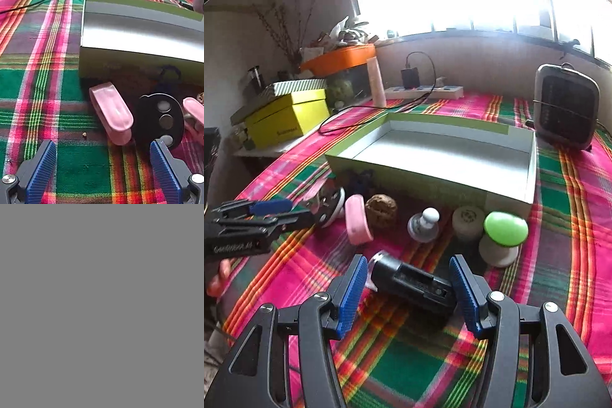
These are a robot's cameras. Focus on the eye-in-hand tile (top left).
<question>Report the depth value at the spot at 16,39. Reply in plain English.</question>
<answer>From where the picture was taken, the spot at 16,39 is about 19.8 centimetres away.</answer>
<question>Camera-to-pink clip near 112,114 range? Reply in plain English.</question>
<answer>Seen from the camera, the pink clip near 112,114 lies at a depth of 12.4 centimetres.</answer>
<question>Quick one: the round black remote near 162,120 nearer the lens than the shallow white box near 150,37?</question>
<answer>Yes.</answer>
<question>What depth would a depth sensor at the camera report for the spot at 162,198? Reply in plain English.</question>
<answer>The z-distance from the camera to the spot at 162,198 is 11.2 centimetres.</answer>
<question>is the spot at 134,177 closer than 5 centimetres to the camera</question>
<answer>No.</answer>
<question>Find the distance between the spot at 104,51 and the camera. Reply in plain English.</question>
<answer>The camera is separated from the spot at 104,51 by 14.4 centimetres.</answer>
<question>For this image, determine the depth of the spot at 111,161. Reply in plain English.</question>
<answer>Along the camera's viewing axis, the spot at 111,161 is 12.6 centimetres out.</answer>
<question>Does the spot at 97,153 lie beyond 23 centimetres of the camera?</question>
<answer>No.</answer>
